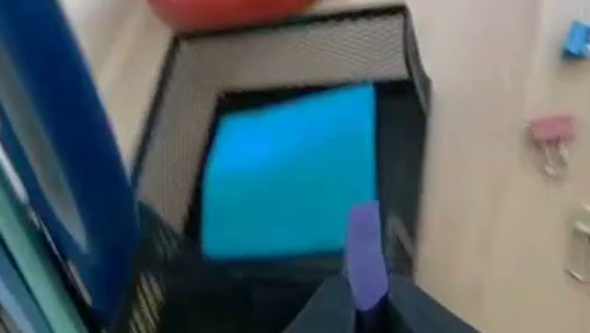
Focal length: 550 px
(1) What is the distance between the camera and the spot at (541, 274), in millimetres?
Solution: 193 millimetres or so.
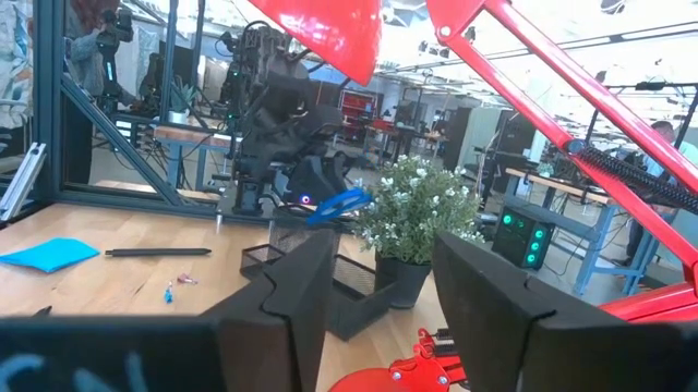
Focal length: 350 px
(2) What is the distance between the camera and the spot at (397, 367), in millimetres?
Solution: 302 millimetres or so.
